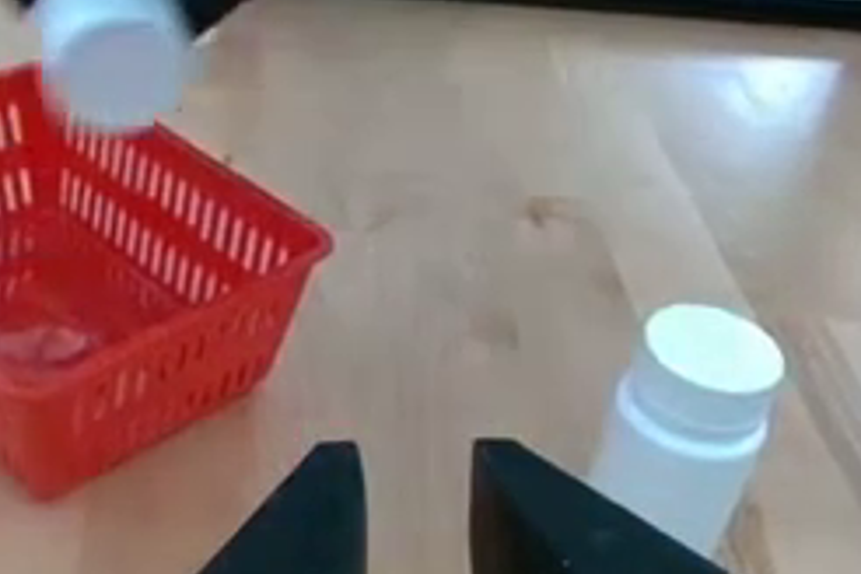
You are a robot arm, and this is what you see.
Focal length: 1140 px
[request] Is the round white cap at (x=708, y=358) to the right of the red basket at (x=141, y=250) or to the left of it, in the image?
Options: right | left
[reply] right
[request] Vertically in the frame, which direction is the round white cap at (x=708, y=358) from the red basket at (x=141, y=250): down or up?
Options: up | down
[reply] down
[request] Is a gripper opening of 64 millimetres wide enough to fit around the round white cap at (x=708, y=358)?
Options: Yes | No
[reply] Yes
